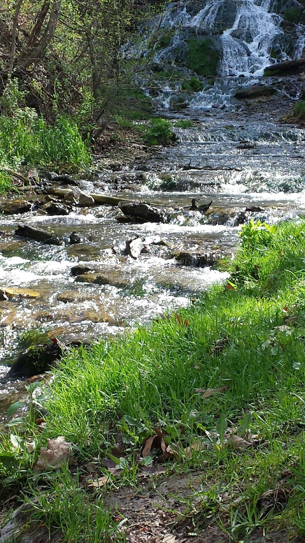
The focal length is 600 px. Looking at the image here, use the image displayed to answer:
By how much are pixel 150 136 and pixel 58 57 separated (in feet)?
12.6

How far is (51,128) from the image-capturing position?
1490cm

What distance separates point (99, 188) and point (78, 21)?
16.8ft

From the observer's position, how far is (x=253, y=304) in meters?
4.67

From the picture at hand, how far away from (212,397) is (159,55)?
28875mm

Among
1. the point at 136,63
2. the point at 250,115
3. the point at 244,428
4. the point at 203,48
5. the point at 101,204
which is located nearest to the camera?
the point at 244,428

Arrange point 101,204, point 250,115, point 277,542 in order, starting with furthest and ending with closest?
1. point 250,115
2. point 101,204
3. point 277,542

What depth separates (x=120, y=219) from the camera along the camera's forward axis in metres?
10.2

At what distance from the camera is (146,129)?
18566 mm

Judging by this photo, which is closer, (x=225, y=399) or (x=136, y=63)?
(x=225, y=399)

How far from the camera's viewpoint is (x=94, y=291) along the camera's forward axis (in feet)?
22.1

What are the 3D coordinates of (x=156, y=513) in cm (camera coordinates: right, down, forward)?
(2, 100, 248)

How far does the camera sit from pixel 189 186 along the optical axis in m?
12.8

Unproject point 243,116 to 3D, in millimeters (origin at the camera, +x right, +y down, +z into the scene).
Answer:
(3590, -6095, 23398)

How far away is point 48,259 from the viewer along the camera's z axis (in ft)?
26.8

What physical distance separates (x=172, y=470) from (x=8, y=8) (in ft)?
46.3

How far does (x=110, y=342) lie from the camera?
14.6 feet

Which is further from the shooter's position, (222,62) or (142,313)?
(222,62)

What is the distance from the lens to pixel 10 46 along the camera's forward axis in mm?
14555

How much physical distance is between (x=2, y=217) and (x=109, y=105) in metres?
7.03

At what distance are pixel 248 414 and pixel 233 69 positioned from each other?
29.5m

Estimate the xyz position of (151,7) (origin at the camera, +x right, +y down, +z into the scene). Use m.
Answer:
(-0.01, -7.57, 17.19)
